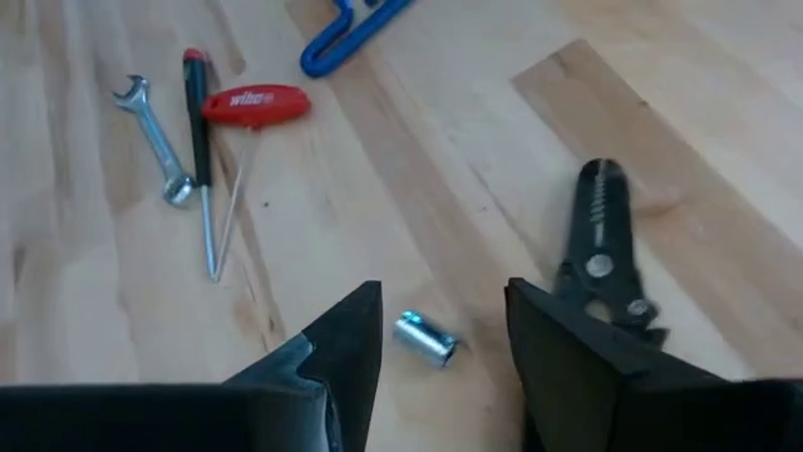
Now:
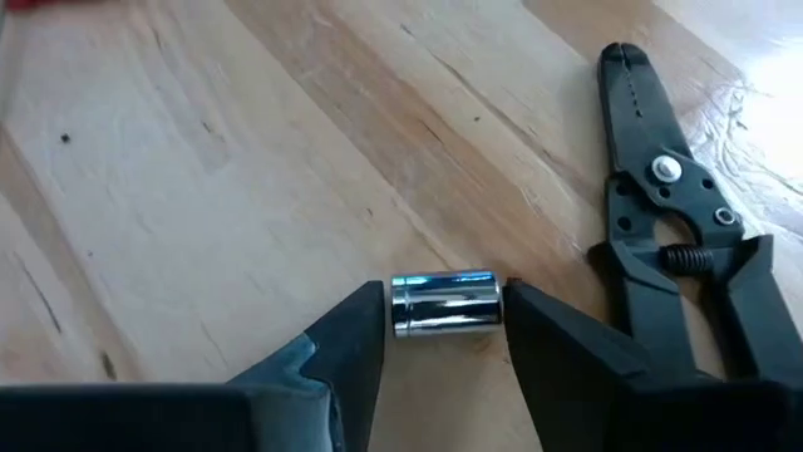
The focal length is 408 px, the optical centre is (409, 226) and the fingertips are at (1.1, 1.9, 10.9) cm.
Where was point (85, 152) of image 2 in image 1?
[274, 212]
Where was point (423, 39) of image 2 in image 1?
[463, 149]
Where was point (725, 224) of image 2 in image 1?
[636, 314]
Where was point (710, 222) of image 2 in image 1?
[625, 311]
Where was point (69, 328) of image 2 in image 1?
[258, 302]
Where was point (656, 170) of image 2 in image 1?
[591, 265]
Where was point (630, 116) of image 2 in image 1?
[588, 220]
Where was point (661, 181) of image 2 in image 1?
[592, 275]
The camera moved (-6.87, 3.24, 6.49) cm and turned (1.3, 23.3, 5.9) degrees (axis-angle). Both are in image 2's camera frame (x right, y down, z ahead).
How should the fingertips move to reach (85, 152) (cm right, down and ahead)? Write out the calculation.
In image 1: (274, 212)
Lens distortion: small
Corrected for the turn = (274, 212) rotated by (-1.3, -23.3, -5.9) degrees = (47, 247)
Shift in y = 247 - 152 = 95 px
Pixels from centre = 247 - 226 = 21 px
Depth = (focal length * move down - pixels from centre * move ahead) / shift = (408 * 3.24 - 21 * 6.49) / 95 = (1321.92 - 136.29) / 95 = 1185.63 / 95 = 12.5 cm
Right of the camera ~ -10.1 cm
Down from the camera ~ -2.3 cm
From the fingertips = (right, down, depth) - fingertips = (-10.1, -2.3, 12.5) - (1.1, 1.9, 10.9) = (-11.2, -4.2, 1.6) cm
Is that point where the fingertips would close? no
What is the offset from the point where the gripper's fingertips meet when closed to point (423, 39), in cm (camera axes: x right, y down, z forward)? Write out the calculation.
In image 1: (463, 149)
Lens distortion: small
Corrected for the turn = (463, 149) rotated by (-1.3, -23.3, -5.9) degrees = (286, 160)
Shift in x = 286 - 423 = -137 px
Pixels from centre = 286 - 409 = -123 px
Depth = (focal length * move right - pixels from centre * move ahead) / shift = (408 * (-6.87) - (-123) * 6.49) / (-137) = (-2802.96 - (-798.27)) / (-137) = -2004.69 / (-137) = 14.6 cm
Right of the camera = (x - centre x) * depth / focal length = (423 - 409) * 14.6 / 408 = 0.5 cm
Down from the camera = (y - centre y) * depth / focal length = (39 - 226) * 14.6 / 408 = -6.7 cm
From the fingertips = (right, down, depth) - fingertips = (0.5, -6.7, 14.6) - (1.1, 1.9, 10.9) = (-0.6, -8.6, 3.7) cm
Is that point where the fingertips would close? no
